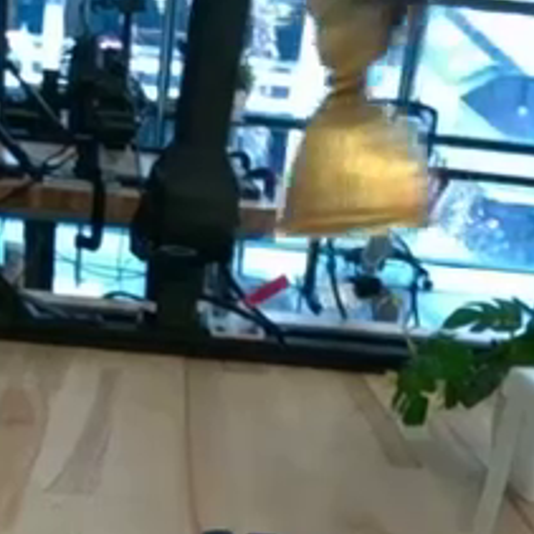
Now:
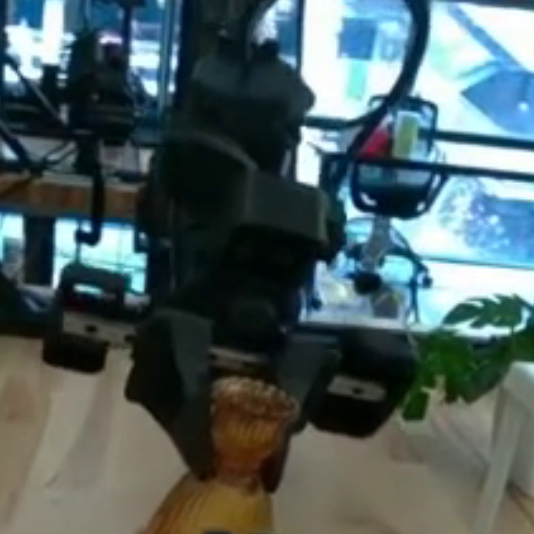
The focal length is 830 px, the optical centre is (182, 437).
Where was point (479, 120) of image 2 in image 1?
[479, 124]
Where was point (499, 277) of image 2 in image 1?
[499, 281]
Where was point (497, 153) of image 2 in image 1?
[496, 157]
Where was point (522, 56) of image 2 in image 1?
[522, 61]
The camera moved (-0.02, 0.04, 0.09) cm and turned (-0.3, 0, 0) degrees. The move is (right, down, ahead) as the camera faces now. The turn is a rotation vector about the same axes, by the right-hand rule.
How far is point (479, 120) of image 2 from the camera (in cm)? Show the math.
Match in image 1: (479, 124)
Lens distortion: small
With the camera's turn undone = (479, 124) rotated by (0.3, 0, 0) degrees = (480, 119)
Shift in x = 480 - 479 = 1 px, too small to triangulate
Estimated depth ≈ 340.9 cm
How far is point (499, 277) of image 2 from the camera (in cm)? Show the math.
Match in image 1: (499, 281)
Lens distortion: small
With the camera's turn undone = (499, 281) rotated by (0.3, 0, 0) degrees = (499, 276)
Shift in y = 276 - 277 = -1 px, too small to triangulate
Estimated depth ≈ 356.3 cm
